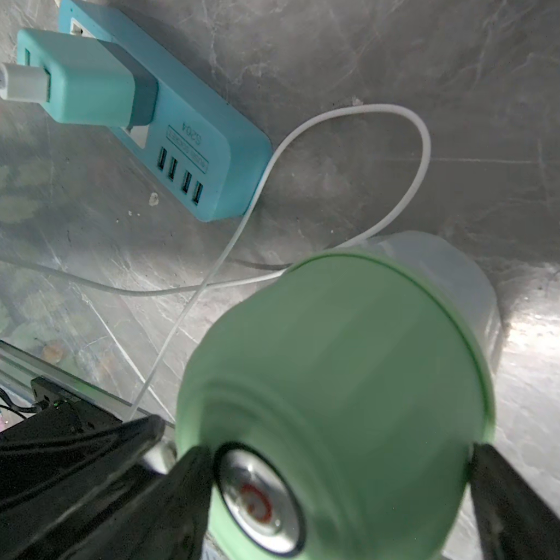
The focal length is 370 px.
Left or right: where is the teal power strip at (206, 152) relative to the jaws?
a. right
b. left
b

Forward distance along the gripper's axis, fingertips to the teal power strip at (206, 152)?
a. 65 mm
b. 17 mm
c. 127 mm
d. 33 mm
c

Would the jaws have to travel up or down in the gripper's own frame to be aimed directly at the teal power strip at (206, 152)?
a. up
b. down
a

